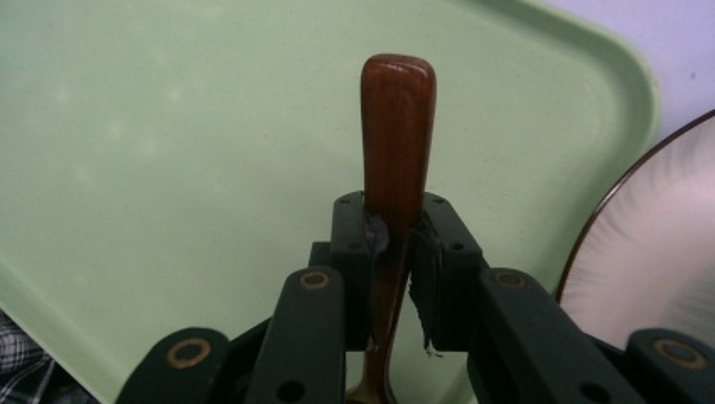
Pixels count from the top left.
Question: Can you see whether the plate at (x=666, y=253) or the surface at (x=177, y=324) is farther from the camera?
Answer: The surface at (x=177, y=324).

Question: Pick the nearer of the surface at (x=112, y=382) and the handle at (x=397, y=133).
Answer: The handle at (x=397, y=133).

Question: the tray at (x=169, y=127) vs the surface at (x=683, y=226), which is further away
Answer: The tray at (x=169, y=127).

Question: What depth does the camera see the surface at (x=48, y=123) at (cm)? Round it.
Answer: 22cm.

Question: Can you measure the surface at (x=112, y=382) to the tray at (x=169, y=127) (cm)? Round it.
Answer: 14cm.

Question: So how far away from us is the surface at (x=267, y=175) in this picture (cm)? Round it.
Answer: 18cm.

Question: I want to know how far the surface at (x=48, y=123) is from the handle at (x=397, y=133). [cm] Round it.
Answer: 24cm.

